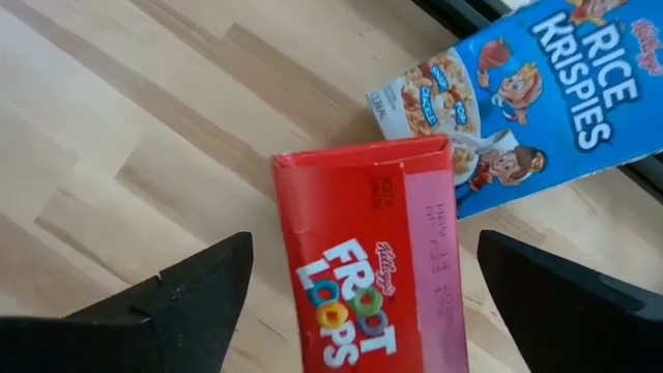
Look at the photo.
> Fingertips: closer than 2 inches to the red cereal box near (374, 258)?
Yes.
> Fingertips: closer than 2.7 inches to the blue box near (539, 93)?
No.
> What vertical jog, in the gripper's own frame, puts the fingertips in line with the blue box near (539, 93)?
1.7 inches up.
